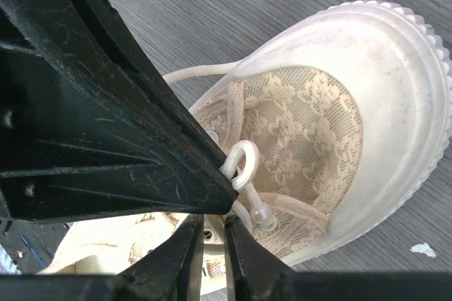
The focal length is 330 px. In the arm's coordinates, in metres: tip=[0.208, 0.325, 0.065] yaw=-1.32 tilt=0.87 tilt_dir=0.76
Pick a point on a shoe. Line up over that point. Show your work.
Shoe: at (330, 109)
Where the gripper would land: (212, 220)
Gap right in the picture ≈ 0.049 m
Gap up in the picture ≈ 0.048 m
Picture right, in the arm's axes = (cos(yaw), sin(yaw)) = (cos(-1.32), sin(-1.32)) = (0.248, -0.969)
Picture up, in the arm's axes = (-sin(yaw), cos(yaw)) = (0.969, 0.248)
Move = gap right · picture right + gap up · picture up = 0.049 · (0.248, -0.969) + 0.048 · (0.969, 0.248) = (0.059, -0.036) m
Target = tip + move = (0.208, 0.325) + (0.059, -0.036) = (0.267, 0.289) m
Length of the move = √(0.059² + (-0.036)²) = 0.069 m
Lined up before the move (within 0.02 m)? 0.069 ≥ 0.02, so no
